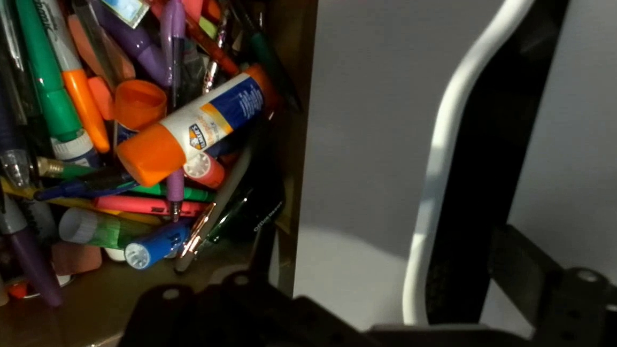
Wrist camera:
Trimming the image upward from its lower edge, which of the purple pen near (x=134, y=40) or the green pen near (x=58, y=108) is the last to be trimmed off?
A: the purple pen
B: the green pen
A: the purple pen
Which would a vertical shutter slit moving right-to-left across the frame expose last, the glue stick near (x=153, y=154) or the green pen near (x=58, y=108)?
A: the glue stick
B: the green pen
B: the green pen
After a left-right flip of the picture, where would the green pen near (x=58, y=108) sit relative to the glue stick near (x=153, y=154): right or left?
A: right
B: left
A: right
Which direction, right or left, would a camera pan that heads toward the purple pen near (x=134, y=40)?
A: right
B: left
B: left
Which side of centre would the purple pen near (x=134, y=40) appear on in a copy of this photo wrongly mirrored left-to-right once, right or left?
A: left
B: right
B: right
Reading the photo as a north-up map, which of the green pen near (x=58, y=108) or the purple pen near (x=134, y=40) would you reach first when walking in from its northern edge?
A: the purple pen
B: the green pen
A: the purple pen
